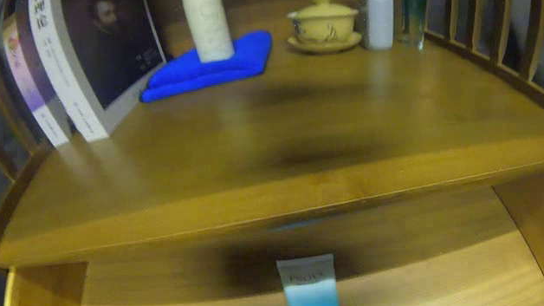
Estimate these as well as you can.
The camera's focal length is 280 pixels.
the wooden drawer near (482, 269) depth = 17.5 cm.
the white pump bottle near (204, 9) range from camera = 27.1 cm.
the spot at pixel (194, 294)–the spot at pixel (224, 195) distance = 14.0 cm.
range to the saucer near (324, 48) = 29.6 cm.
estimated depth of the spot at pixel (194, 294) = 21.7 cm.
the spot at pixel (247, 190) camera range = 15.0 cm.
